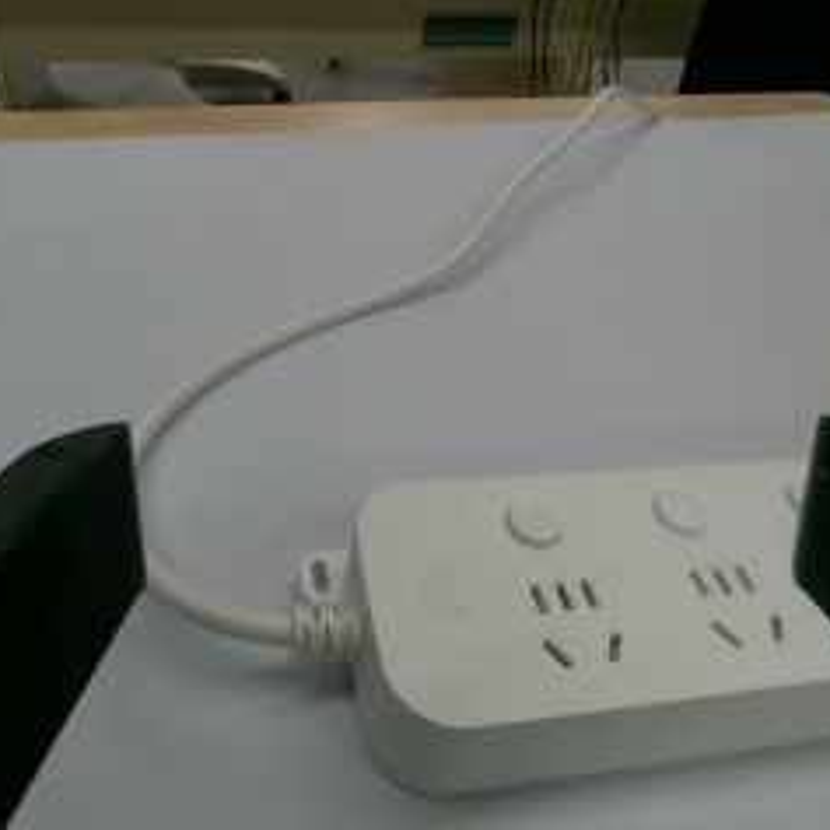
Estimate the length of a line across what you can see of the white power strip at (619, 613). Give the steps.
Actual size ≈ 7.3 cm
Endpoints: (599, 474), (642, 765)
Size in the image = √((642 - 599)² + (765 - 474)²) = 294 px
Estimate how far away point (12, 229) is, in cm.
32.6
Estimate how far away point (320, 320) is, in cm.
29.3
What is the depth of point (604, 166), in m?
0.453
